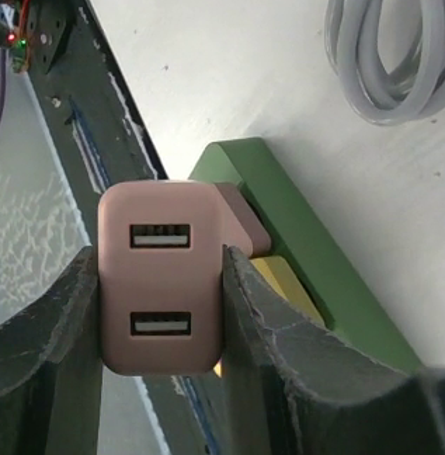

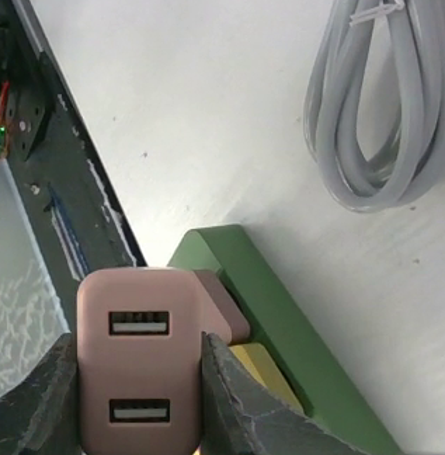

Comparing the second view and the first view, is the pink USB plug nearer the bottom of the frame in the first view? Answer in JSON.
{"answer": "no"}
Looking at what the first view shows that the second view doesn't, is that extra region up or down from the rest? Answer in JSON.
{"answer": "down"}
